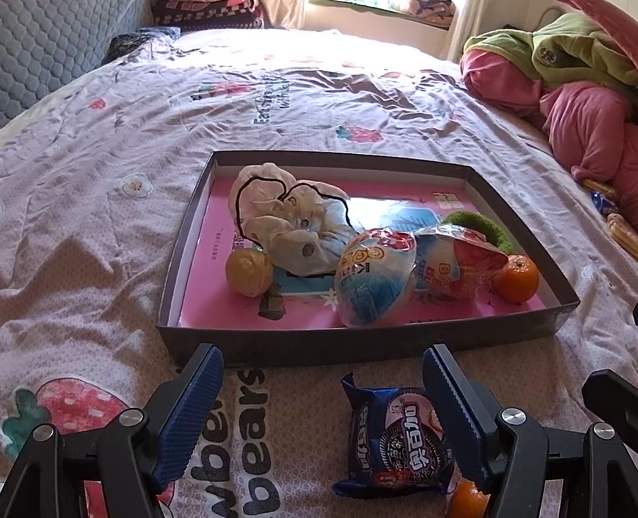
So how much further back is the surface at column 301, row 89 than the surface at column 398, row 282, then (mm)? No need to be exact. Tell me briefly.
398 mm, approximately.
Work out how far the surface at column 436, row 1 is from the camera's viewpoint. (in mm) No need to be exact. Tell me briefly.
Estimated at 2144 mm.
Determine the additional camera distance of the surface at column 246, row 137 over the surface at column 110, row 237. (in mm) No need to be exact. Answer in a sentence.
It's 171 mm deeper.
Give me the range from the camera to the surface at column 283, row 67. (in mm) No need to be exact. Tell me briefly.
Estimated at 692 mm.
